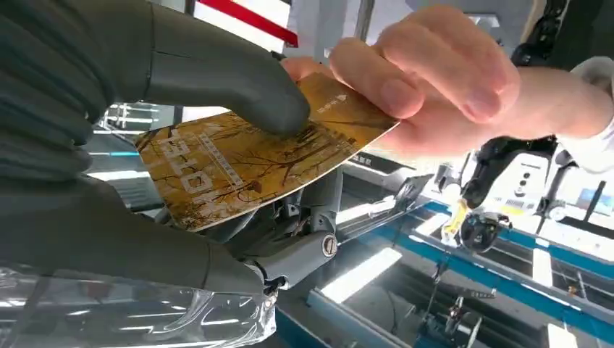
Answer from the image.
Input: How far is the surface at (501, 287) from where the picture was taken (m)?
Output: 3.41 metres
Input: The surface at (349, 330) is how far from the camera (m)?
Output: 2.23 metres
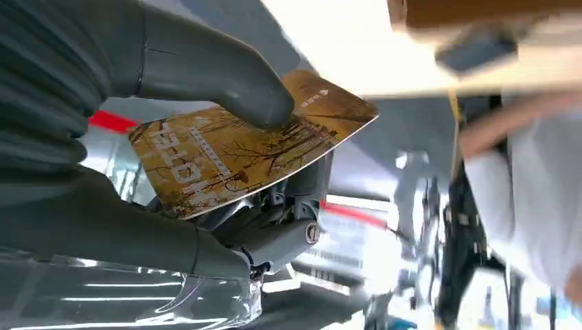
Input: How far is the surface at (529, 164) from where the picture was taken (m)?
Output: 0.68 metres
Input: The surface at (436, 21) is how far from the camera (m)?
Output: 0.13 metres
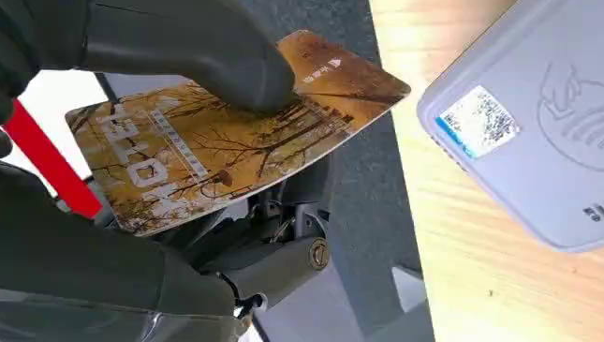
Input: How far is the sensor near (587, 106) from where the picture was taken (m)?
Output: 0.12 metres
Input: The surface at (440, 229) is how far from the camera (m)?
Output: 0.24 metres
